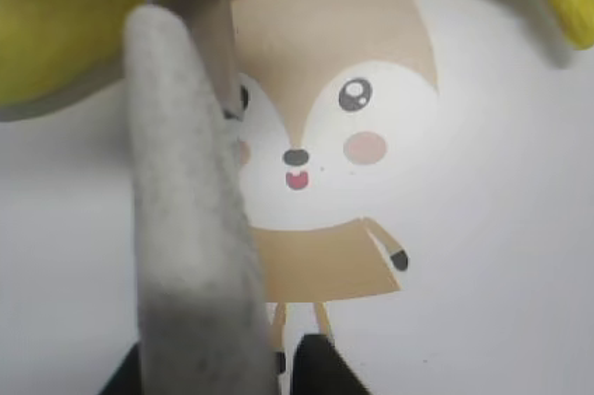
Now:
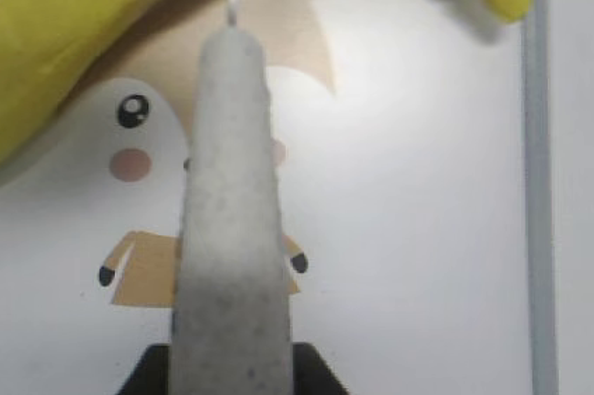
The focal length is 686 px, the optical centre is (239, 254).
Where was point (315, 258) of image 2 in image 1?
[415, 256]
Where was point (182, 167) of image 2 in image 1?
[280, 158]
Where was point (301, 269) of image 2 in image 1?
[402, 267]
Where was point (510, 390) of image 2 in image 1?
out of view
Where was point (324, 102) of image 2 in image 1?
[426, 98]
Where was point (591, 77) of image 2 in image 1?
out of view
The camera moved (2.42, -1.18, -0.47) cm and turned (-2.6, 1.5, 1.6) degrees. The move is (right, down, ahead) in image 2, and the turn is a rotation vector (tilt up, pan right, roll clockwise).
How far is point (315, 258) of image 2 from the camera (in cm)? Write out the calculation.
In image 1: (415, 256)
Lens distortion: small
Without the rotation = (415, 256) rotated by (2.6, -1.5, -1.6) degrees = (396, 220)
Disparity in x = 396 - 315 = 81 px
Pixels from centre = 396 - 239 = 157 px
Depth = (focal length · move right - pixels from centre · move ahead) / disparity = (686 · 2.42 - 157 · (-0.47)) / 81 = (1660.12 - (-73.79)) / 81 = 1733.91 / 81 = 21.4 cm
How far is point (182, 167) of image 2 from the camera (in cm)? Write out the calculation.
In image 1: (280, 158)
Lens distortion: small
Without the rotation = (280, 158) rotated by (2.6, -1.5, -1.6) degrees = (259, 125)
Disparity in x = 259 - 182 = 77 px
Pixels from centre = 259 - 239 = 20 px
Depth = (focal length · move right - pixels from centre · move ahead) / disparity = (686 · 2.42 - 20 · (-0.47)) / 77 = (1660.12 - (-9.4)) / 77 = 1669.52 / 77 = 21.7 cm
